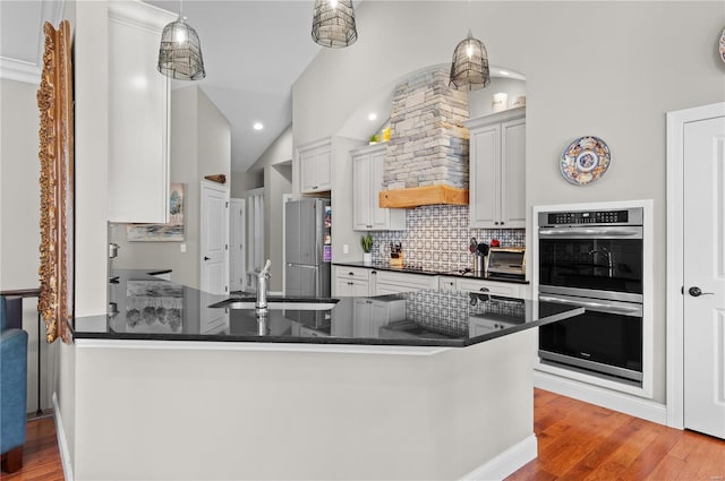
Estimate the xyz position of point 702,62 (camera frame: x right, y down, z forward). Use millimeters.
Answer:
(2191, -1145, 2855)

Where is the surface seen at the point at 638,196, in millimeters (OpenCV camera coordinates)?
(1944, -311, 3127)

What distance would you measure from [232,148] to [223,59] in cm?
245

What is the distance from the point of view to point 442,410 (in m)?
1.93

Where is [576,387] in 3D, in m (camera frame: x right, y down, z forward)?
(1.68, 1.16, 3.50)

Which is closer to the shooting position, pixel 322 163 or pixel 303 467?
pixel 303 467

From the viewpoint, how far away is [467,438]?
6.81 feet

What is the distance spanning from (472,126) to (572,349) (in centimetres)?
231

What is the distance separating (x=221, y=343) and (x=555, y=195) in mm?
2895

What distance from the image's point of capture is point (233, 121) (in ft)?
25.4

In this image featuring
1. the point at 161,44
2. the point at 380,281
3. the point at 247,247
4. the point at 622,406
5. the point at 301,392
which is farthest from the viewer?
the point at 247,247

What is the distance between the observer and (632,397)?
3203 millimetres

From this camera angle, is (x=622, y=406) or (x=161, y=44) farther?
(x=622, y=406)

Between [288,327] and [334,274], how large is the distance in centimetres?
406

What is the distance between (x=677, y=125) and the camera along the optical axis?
2938 millimetres

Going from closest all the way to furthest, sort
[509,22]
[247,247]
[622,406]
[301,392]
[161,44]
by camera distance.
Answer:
[301,392] < [161,44] < [622,406] < [509,22] < [247,247]

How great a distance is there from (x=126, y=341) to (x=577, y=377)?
10.5 feet

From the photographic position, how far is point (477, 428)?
213 cm

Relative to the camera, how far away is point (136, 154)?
2.23 meters

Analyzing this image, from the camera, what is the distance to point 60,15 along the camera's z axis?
281 centimetres

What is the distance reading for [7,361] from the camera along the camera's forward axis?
7.54 ft

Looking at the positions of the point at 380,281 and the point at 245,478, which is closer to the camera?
the point at 245,478

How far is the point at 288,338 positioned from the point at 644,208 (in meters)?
2.69
